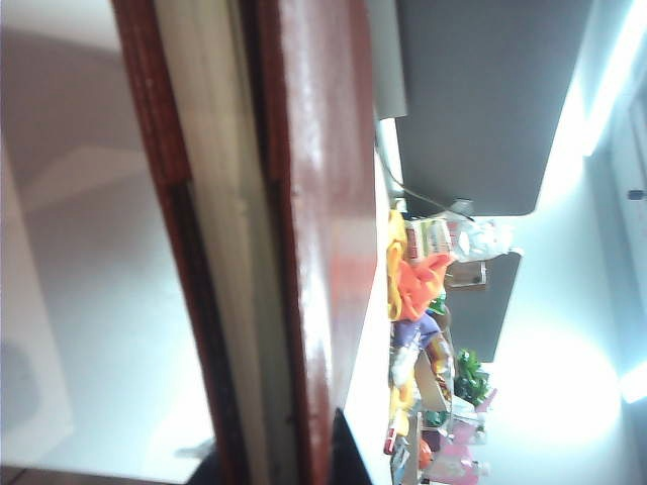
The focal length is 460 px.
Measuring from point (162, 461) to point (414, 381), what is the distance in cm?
97.7

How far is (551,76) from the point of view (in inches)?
31.24

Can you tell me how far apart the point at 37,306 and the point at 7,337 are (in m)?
0.014

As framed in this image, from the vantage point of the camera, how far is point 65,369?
167mm

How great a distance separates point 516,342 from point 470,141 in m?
3.559

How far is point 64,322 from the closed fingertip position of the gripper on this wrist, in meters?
0.114

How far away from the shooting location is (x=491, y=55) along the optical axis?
769 millimetres

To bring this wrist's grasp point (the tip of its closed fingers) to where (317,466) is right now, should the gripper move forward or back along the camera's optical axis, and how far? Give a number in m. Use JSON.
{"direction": "back", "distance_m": 0.019}

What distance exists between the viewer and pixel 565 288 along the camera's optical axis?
4254mm

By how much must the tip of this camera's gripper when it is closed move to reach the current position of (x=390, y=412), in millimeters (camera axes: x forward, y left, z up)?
(921, -138, -335)

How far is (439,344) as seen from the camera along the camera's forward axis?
3.848 feet

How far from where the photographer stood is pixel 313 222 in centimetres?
7.2

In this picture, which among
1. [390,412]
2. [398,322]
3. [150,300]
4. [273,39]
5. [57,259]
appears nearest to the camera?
[273,39]

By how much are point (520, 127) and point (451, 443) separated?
89.4cm

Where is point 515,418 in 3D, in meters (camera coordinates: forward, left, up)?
(3.860, -1.529, -1.465)

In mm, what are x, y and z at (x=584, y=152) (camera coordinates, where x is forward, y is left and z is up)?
(4799, -2627, 956)

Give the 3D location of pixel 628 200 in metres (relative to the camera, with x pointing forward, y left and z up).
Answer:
(4.494, -2.885, 0.423)

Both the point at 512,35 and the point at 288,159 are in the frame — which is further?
the point at 512,35

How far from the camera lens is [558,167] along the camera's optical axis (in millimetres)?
4705

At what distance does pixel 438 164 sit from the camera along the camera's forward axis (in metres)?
1.046

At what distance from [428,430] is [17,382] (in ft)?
4.138

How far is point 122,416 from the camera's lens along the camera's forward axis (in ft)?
0.645

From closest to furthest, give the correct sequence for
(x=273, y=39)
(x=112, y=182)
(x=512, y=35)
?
(x=273, y=39) → (x=112, y=182) → (x=512, y=35)

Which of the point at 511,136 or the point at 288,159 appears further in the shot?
the point at 511,136

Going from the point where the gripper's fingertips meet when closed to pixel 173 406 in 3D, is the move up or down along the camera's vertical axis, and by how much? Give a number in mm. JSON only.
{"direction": "down", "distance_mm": 44}

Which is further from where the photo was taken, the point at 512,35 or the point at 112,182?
the point at 512,35

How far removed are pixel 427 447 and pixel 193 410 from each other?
113.2 centimetres
